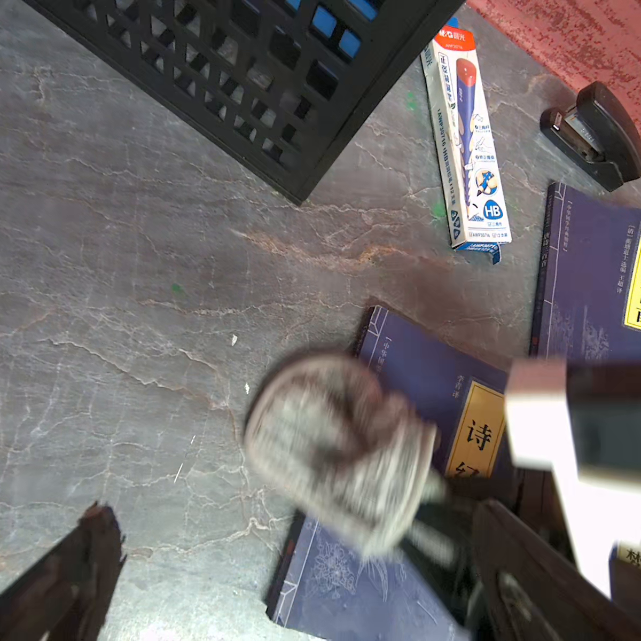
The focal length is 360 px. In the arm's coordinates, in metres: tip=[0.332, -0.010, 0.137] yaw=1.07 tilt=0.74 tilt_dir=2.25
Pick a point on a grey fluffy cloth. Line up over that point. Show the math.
Grey fluffy cloth: pixel (338, 442)
Spot straight below the gripper: (226, 453)
Error right in the image ~ 0.055 m
Error up in the image ~ 0.007 m
Image right, in the arm's axes = (cos(yaw), sin(yaw)) = (cos(1.07), sin(1.07)) = (0.480, 0.877)
Image up, in the arm's axes = (-sin(yaw), cos(yaw)) = (-0.877, 0.480)
Move = error right * image right + error up * image up = 0.055 * (0.480, 0.877) + 0.007 * (-0.877, 0.480) = (0.020, 0.052) m
New position = tip + move = (0.332, -0.010) + (0.020, 0.052) = (0.352, 0.042) m
Length of the move = sqrt(0.020**2 + 0.052**2) = 0.056 m
Already lined up (within 0.02 m)? 0.056 >= 0.02, so no
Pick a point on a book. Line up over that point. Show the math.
Book: pixel (616, 255)
Spot straight below the gripper: (226, 453)
Error right in the image ~ 0.346 m
Error up in the image ~ 0.149 m
Image right, in the arm's axes = (cos(yaw), sin(yaw)) = (cos(1.07), sin(1.07)) = (0.480, 0.877)
Image up, in the arm's axes = (-sin(yaw), cos(yaw)) = (-0.877, 0.480)
Move = error right * image right + error up * image up = 0.346 * (0.480, 0.877) + 0.149 * (-0.877, 0.480) = (0.035, 0.375) m
New position = tip + move = (0.332, -0.010) + (0.035, 0.375) = (0.367, 0.365) m
Length of the move = sqrt(0.035**2 + 0.375**2) = 0.377 m
Already lined up (within 0.02 m)? 0.377 >= 0.02, so no
